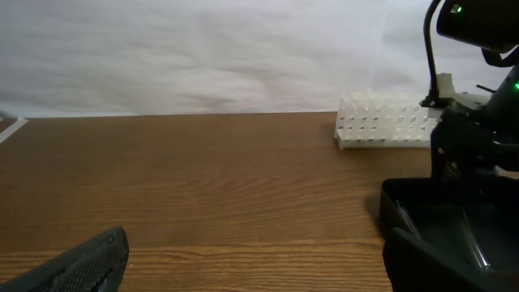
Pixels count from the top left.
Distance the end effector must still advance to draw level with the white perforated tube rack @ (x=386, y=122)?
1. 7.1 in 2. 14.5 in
2. 14.5 in

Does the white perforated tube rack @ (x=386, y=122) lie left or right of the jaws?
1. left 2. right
2. right

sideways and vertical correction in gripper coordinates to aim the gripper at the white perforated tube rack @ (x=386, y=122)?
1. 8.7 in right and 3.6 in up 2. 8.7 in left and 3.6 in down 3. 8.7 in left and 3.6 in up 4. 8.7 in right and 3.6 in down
4. 8.7 in right and 3.6 in down

